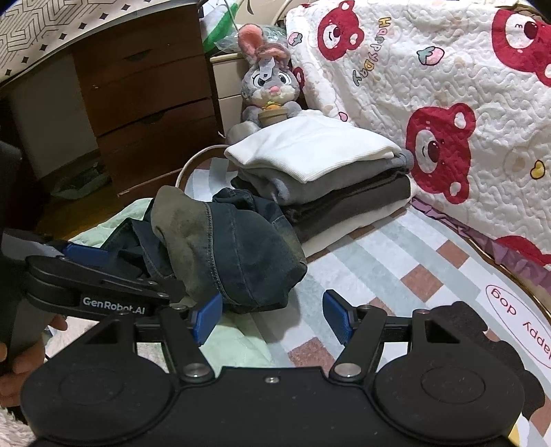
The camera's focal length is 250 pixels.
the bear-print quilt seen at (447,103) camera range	41.3 cm
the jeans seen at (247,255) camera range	32.1 cm
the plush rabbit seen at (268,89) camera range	73.2 cm
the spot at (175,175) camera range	70.6 cm
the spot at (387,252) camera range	48.7 cm
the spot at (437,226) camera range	52.8 cm
